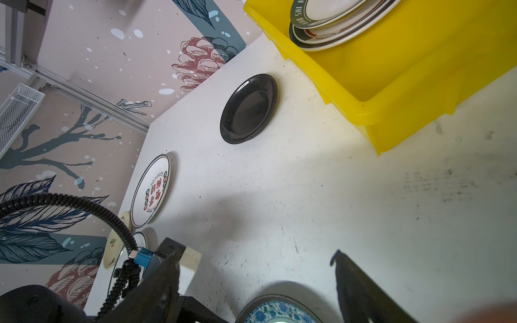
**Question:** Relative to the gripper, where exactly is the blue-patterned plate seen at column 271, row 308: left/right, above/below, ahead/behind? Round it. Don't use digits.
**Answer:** Right by two centimetres / down by fifteen centimetres / forward by five centimetres.

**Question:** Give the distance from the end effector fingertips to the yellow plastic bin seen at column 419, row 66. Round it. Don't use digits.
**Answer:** Fifteen centimetres.

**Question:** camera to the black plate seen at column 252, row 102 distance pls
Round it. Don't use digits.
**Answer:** Thirty-eight centimetres.

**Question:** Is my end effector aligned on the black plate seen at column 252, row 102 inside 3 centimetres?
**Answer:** Yep.

